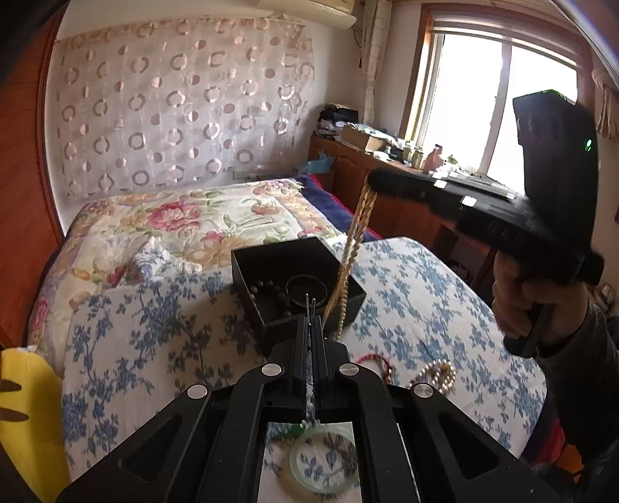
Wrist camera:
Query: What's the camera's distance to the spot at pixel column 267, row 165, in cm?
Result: It's about 204.9cm away.
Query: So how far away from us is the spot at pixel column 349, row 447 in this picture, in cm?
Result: Around 17.7cm.
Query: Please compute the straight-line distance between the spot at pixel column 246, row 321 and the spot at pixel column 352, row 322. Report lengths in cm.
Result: 13.6cm or so.
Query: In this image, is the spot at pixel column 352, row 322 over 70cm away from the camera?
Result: no
